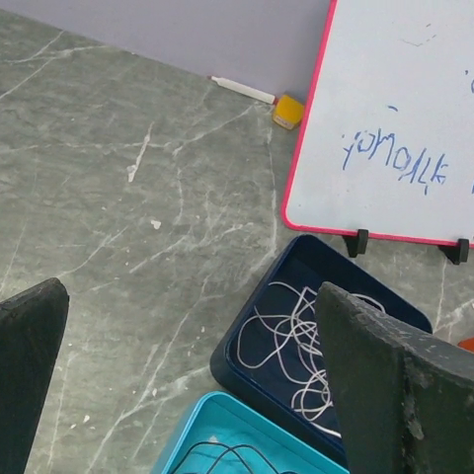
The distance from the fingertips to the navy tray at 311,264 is 0.39 meters.
